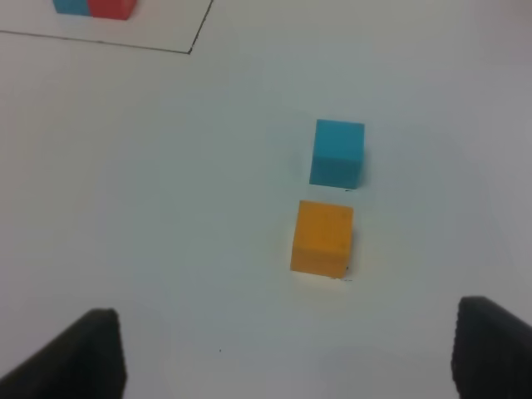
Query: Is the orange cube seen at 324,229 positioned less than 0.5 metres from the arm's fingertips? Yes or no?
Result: Yes.
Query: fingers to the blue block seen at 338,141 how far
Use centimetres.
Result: Roughly 29.4 centimetres.
